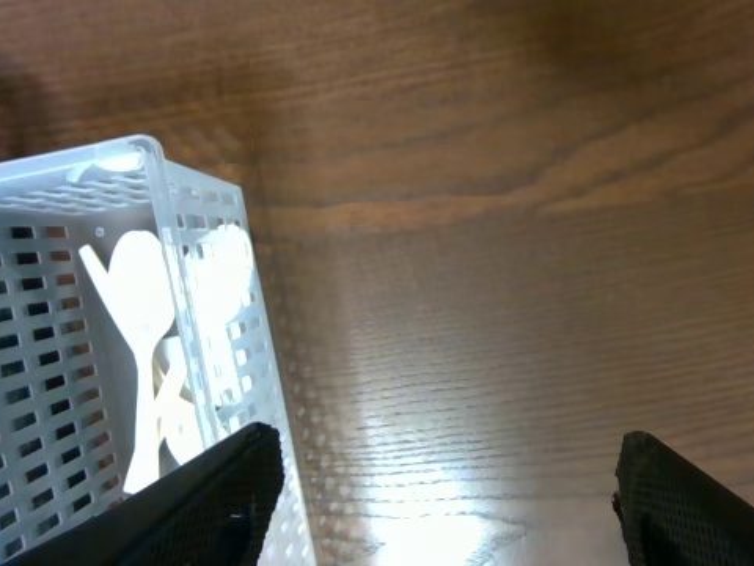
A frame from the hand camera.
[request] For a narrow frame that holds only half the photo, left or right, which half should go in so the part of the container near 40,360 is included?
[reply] left
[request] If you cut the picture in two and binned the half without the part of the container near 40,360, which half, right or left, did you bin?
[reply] right
